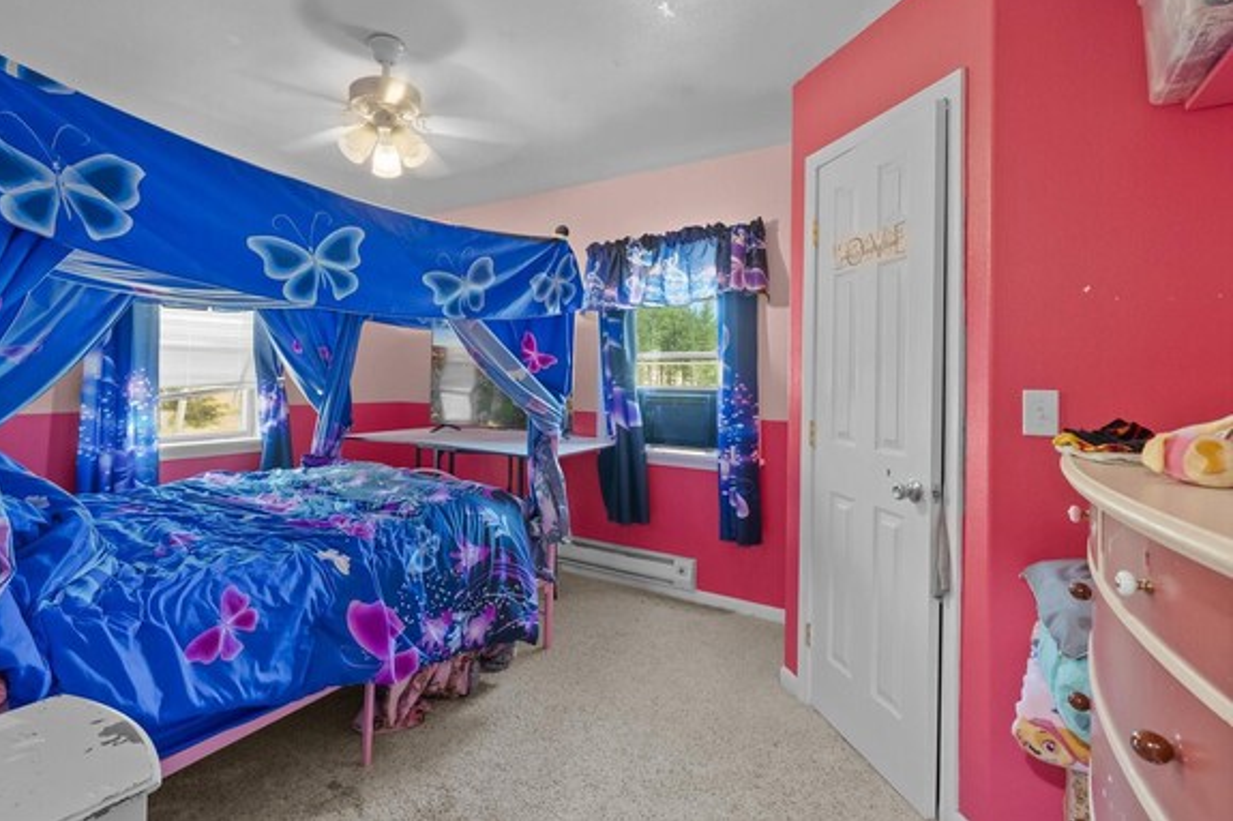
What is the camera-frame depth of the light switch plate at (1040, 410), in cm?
162.9
